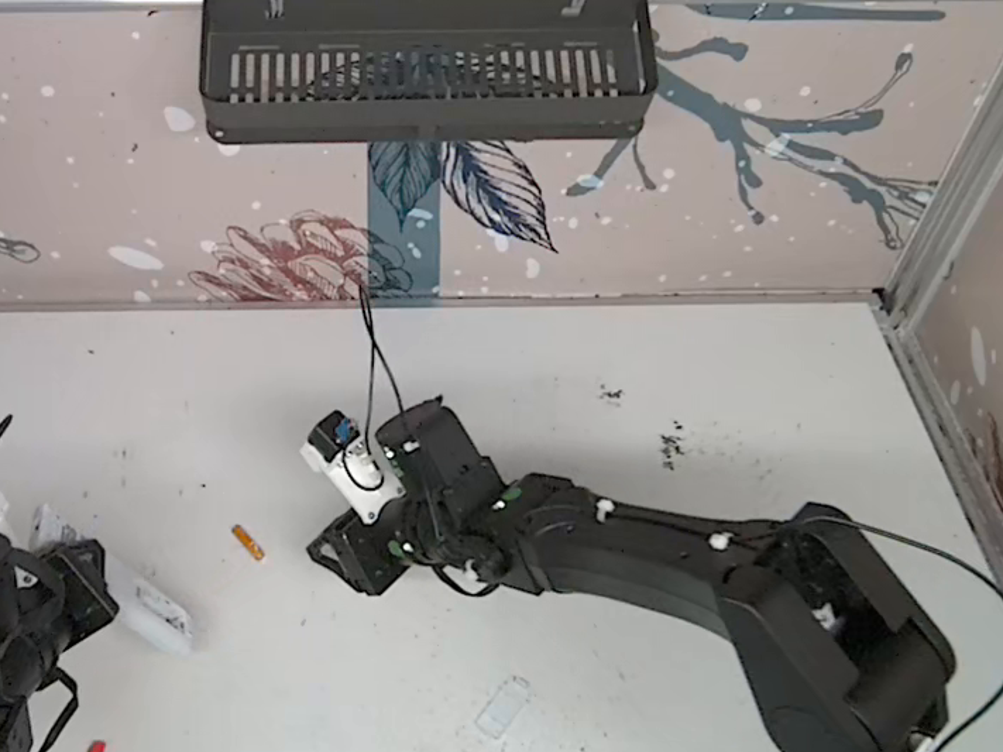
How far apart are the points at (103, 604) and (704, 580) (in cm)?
41.6
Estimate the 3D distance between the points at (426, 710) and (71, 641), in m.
0.33
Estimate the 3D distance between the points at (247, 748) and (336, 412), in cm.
30.7
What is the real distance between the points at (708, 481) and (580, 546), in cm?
48.7
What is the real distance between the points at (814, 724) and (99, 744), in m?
0.61
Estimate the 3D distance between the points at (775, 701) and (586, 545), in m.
0.15
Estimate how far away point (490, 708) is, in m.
0.91
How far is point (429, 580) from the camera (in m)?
0.87
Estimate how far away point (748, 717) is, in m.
0.57
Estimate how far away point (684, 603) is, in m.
0.60
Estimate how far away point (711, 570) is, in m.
0.57
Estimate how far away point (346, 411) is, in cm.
87.4
